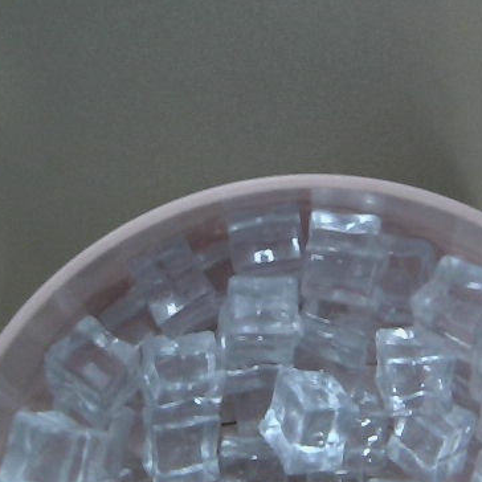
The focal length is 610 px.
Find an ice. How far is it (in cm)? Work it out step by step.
Location: (310, 416)
Edge pixels: (291, 473), (322, 373)
Size in the image = √((322 − 291)² + (473 − 373)²) = 105 px
Physical size ≈ 3.7 cm
Depth = focal length × physical size / size in the image = 610 × 3.7 / 105 = 21.5 cm
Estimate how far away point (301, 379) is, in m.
0.203
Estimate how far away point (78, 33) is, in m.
0.254
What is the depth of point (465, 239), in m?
0.172
